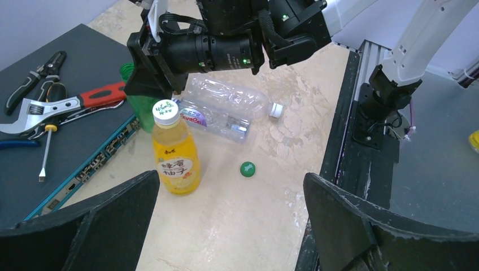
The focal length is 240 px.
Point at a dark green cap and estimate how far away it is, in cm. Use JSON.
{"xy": [248, 167], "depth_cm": 48.4}
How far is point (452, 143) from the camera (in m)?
0.588
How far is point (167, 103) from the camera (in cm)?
28.8
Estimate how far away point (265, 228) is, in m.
0.439
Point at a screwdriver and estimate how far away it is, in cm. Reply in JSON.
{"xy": [57, 90], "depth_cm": 45.4}
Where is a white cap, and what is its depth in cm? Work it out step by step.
Pixel: (165, 107)
Opposite edges: (162, 99), (169, 125)
Size in pixels = √((169 - 162)² + (125 - 99)²) = 27 px
True size ≈ 3.1 cm
Depth = focal length · true size / size in pixels = 240 · 3.1 / 27 = 27.6 cm
